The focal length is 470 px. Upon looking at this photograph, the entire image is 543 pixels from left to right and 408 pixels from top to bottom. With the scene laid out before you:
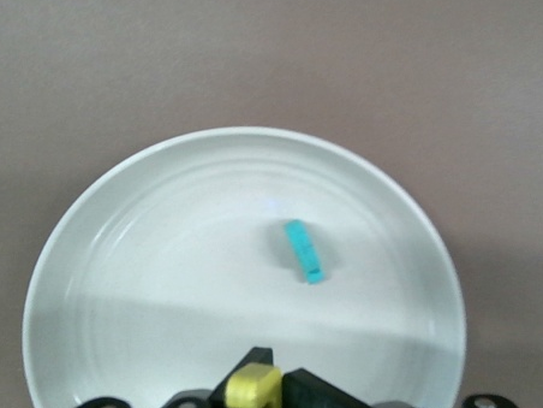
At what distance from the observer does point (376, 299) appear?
22.4 centimetres

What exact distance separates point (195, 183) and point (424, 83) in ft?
0.391

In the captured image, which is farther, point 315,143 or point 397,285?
point 397,285

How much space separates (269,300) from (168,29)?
0.451 feet

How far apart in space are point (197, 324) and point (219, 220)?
53 millimetres

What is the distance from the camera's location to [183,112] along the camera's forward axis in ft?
0.743

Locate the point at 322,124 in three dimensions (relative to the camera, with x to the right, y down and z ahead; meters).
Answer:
(0.025, -0.038, 0.223)

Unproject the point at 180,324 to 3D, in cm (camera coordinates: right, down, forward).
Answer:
(-4.4, 5.9, 23.2)

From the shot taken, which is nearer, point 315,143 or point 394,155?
point 315,143

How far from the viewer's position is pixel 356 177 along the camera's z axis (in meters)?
0.205

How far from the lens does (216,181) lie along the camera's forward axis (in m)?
0.219

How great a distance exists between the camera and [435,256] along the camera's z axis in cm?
20.3

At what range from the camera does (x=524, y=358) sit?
0.229 m

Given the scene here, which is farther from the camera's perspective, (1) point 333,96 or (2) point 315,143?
(1) point 333,96

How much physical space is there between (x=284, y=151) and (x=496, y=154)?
0.347ft

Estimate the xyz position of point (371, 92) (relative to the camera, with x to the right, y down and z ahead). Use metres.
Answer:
(0.048, -0.054, 0.220)

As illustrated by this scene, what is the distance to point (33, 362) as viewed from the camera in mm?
218

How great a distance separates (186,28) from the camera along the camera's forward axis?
0.729 ft

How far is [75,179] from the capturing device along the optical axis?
9.15 inches

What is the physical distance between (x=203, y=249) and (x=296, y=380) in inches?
4.20

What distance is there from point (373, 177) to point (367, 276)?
0.170 ft
